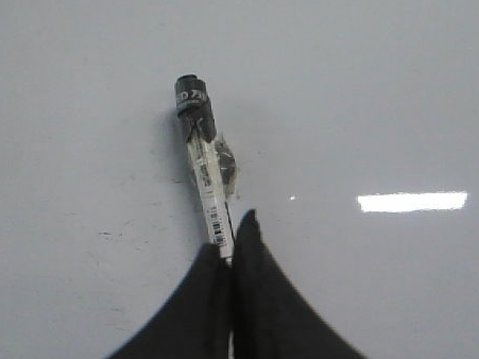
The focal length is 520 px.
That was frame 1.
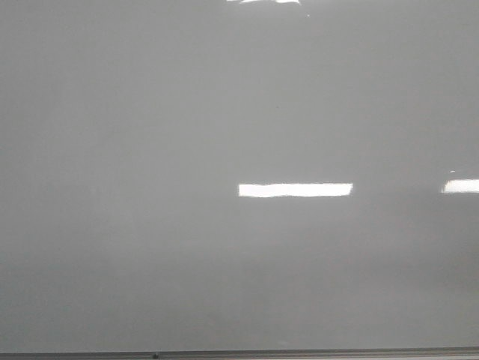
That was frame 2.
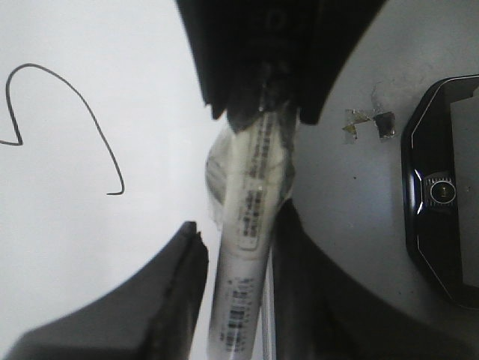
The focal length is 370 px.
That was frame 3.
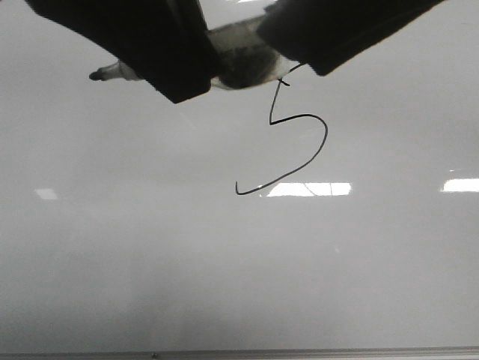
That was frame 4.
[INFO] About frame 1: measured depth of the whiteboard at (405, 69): 0.34 meters
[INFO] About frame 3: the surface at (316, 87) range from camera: 0.09 meters
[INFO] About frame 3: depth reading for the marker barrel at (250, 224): 0.10 meters
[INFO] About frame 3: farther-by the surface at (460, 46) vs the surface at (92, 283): 0.70 meters
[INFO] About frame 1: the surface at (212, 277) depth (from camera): 0.11 meters
